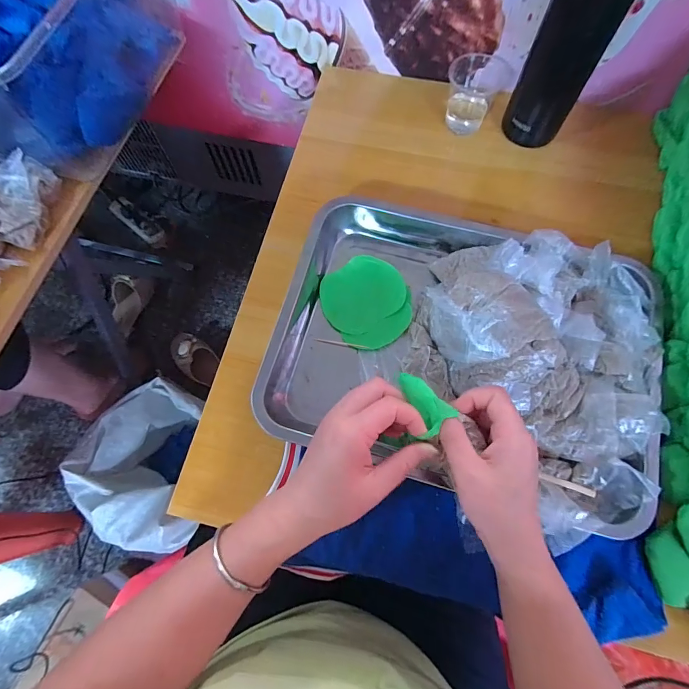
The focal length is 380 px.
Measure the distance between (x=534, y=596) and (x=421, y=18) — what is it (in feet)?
2.11

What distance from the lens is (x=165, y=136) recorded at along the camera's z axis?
1045 millimetres

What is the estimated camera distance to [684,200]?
0.43m

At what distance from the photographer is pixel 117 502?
66.8 cm

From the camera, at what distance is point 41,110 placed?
1.410 ft

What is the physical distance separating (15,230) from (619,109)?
0.78m

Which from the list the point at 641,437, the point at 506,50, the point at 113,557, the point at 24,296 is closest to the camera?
the point at 641,437

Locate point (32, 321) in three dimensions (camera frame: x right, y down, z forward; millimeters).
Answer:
(-801, -59, 964)

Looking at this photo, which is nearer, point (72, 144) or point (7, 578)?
point (72, 144)

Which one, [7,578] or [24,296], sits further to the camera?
[7,578]

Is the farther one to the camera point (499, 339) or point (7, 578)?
point (7, 578)

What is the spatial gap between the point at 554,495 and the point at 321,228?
0.33m

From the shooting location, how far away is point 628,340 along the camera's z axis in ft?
1.10

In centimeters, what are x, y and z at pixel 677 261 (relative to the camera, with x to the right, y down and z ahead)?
(35.1, -8.7, 39.5)

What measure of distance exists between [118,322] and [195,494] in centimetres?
74.0

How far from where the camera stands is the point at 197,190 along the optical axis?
117.0 cm

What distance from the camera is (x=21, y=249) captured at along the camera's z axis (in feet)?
1.35

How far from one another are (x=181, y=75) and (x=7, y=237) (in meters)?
0.43

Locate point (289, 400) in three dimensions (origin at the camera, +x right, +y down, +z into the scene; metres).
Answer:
(-0.055, 0.056, 0.375)

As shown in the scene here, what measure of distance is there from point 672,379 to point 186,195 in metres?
1.24

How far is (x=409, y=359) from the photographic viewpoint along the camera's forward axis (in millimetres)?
375

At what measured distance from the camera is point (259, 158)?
0.93 metres

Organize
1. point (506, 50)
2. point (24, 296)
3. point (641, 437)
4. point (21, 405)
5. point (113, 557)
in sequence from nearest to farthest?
1. point (641, 437)
2. point (24, 296)
3. point (506, 50)
4. point (113, 557)
5. point (21, 405)
